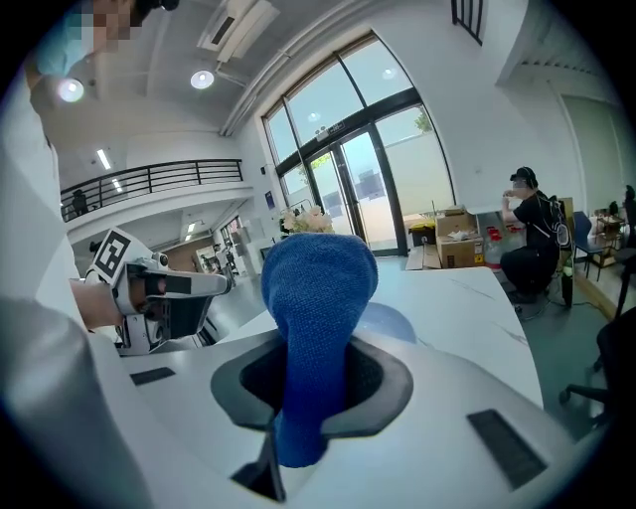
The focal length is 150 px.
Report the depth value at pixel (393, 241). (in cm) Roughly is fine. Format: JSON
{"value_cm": 255}

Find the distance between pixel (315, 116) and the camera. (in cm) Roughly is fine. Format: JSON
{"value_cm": 256}

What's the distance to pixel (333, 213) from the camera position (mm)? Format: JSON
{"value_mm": 3120}

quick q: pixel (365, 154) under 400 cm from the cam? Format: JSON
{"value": true}

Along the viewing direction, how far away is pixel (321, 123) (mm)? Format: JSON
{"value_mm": 2556}

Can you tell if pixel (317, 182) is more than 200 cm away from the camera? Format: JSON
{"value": true}

